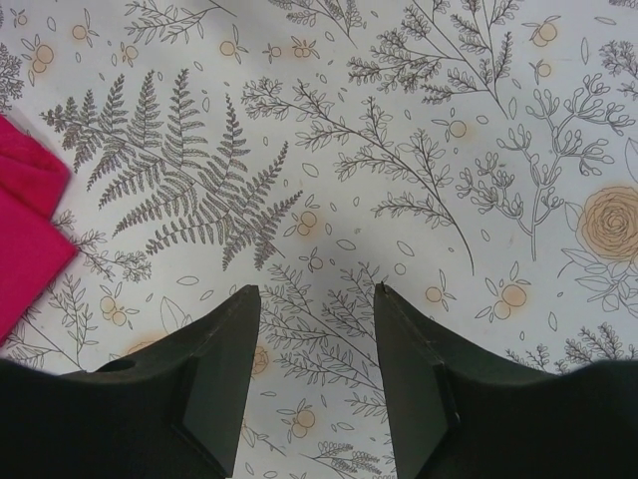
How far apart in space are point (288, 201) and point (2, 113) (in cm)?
17.7

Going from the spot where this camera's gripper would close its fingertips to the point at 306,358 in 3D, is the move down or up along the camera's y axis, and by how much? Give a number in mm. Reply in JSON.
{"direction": "down", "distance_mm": 44}

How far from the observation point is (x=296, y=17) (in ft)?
0.708

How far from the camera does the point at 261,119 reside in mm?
217

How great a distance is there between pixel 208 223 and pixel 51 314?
10.8 centimetres

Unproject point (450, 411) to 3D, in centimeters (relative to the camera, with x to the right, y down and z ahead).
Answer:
(2.1, 2.7, 6.2)

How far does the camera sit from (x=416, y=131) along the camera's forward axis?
0.693ft

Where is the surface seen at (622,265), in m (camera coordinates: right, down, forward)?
(0.159, 0.012, 0.204)

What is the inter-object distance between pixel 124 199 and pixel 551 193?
0.772 ft

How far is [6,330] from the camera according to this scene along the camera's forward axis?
0.702ft

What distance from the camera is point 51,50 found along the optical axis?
22.5 cm

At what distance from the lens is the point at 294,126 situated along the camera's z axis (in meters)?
0.216

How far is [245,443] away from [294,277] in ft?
0.317

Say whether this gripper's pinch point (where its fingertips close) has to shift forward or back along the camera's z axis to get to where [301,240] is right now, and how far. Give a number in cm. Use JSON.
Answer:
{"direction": "forward", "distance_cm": 6.6}

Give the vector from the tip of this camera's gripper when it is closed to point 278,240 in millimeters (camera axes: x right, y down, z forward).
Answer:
(-21, -21, 67)

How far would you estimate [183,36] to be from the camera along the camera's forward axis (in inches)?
8.67

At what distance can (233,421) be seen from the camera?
0.351 ft

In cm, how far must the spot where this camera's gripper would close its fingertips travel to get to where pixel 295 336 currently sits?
7.4

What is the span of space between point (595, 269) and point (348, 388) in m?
0.146

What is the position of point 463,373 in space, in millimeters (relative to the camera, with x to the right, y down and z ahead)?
(25, 22, 67)

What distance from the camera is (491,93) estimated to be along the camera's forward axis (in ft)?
0.684

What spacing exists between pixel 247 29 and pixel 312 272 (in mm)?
141
